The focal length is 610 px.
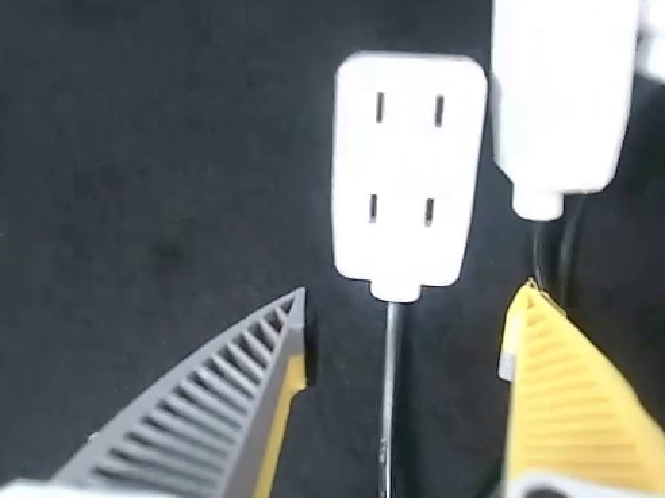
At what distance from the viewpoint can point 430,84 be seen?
0.113m

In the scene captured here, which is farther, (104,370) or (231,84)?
(104,370)

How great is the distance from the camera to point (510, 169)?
0.417ft

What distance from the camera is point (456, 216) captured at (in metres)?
0.125

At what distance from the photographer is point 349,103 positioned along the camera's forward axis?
113 mm

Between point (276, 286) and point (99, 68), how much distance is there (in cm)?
7.1

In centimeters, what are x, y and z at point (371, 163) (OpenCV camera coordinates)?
(0.8, -1.7, 11.9)

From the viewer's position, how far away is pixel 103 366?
180mm

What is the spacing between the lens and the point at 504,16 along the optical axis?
0.118 meters

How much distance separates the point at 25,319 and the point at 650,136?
0.171 metres

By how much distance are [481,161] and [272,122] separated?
0.170 feet

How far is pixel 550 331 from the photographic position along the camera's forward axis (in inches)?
4.61

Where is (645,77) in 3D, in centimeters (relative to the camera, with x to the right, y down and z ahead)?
(7.0, -3.8, 13.5)

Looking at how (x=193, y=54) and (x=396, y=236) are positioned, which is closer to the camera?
(x=396, y=236)

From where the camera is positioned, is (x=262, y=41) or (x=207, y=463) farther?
(x=262, y=41)

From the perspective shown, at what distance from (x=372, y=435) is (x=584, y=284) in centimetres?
7.1

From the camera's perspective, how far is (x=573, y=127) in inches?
4.67

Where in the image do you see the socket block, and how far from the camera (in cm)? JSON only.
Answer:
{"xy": [408, 174], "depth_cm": 12.1}
